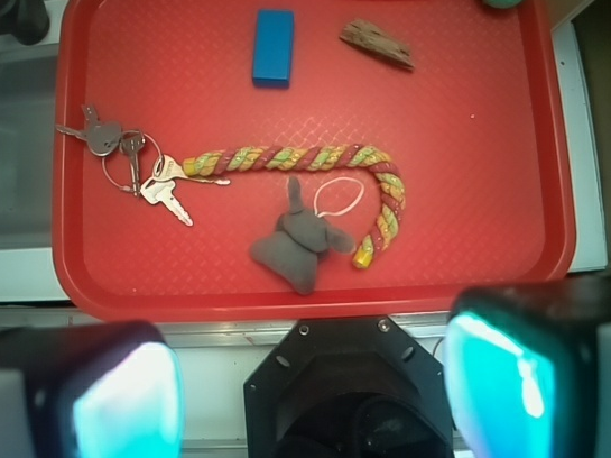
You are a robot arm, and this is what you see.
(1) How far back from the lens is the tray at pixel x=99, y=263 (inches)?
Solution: 11.1 inches.
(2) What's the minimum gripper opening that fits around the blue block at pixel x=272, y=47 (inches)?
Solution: 1.2 inches.
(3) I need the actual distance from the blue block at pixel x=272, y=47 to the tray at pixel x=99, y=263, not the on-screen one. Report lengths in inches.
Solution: 8.5 inches.
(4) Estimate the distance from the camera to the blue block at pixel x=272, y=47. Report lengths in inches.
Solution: 11.4 inches.
